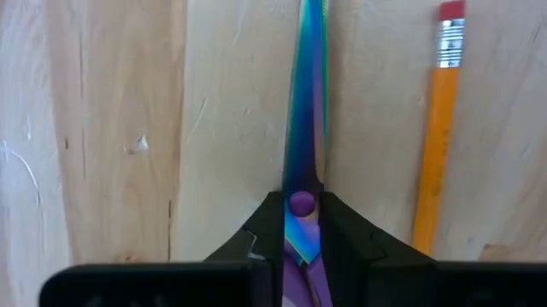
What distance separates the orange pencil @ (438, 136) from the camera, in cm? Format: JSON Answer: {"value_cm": 9.7}
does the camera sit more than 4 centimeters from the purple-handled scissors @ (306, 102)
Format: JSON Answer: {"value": true}
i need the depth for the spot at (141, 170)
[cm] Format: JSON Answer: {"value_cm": 10.2}
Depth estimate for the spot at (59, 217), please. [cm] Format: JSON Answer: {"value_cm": 10.6}
